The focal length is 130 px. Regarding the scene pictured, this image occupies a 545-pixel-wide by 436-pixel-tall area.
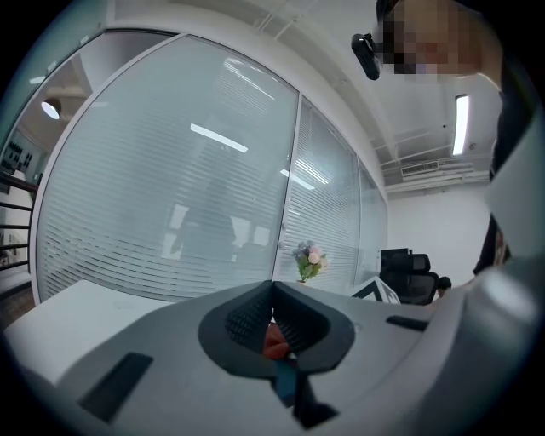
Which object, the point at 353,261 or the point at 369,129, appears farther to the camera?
the point at 369,129

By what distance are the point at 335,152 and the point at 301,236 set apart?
0.96m

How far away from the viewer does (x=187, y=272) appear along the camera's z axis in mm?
401

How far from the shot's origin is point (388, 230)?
2654mm

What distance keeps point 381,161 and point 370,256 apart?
283.6 centimetres

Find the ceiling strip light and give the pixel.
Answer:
(461, 123)

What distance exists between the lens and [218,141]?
0.49 metres

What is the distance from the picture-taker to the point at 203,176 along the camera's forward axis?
0.46m

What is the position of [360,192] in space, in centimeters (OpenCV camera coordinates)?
(110.6, -32.6, 142.3)

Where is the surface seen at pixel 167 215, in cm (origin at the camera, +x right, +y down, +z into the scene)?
(-37.1, -0.7, 37.7)

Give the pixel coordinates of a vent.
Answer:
(422, 169)

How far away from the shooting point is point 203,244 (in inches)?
17.53

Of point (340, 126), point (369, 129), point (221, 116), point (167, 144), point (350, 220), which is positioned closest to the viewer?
point (167, 144)

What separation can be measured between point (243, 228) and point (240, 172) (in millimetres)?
251

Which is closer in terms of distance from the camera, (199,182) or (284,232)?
(199,182)

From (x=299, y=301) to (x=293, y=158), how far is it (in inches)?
30.77

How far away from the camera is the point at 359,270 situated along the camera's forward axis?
4.264 ft

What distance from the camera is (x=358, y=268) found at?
4.199 feet

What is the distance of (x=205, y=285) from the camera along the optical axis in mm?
431
